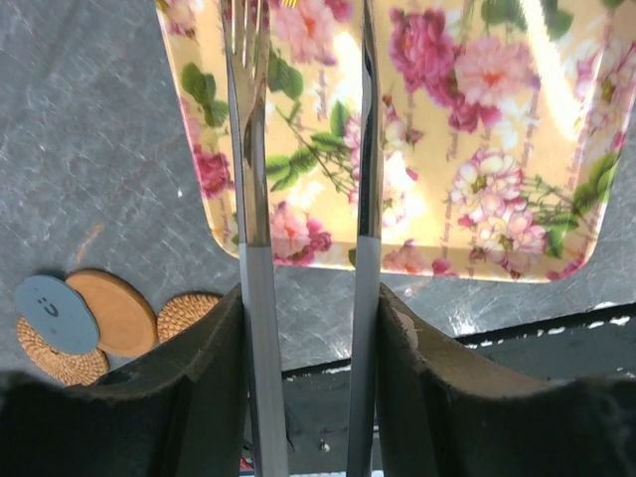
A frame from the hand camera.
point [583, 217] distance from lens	21 cm.
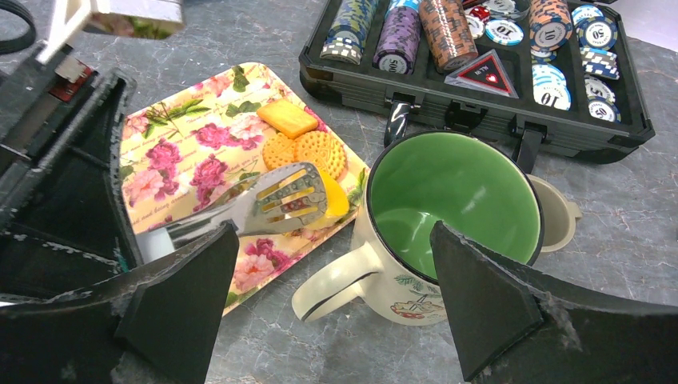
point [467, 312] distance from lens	11 cm.
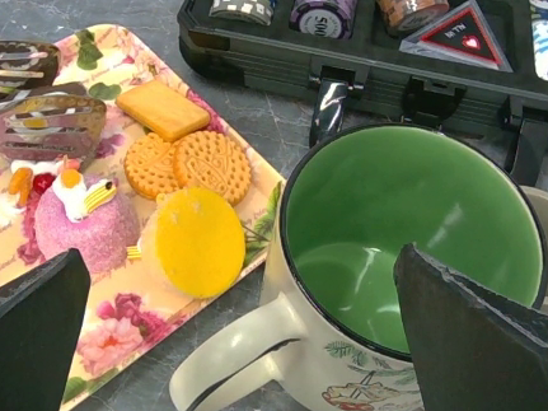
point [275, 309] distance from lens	20 cm.
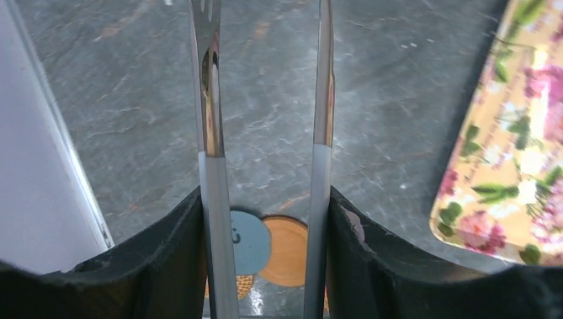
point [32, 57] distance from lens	41 cm.
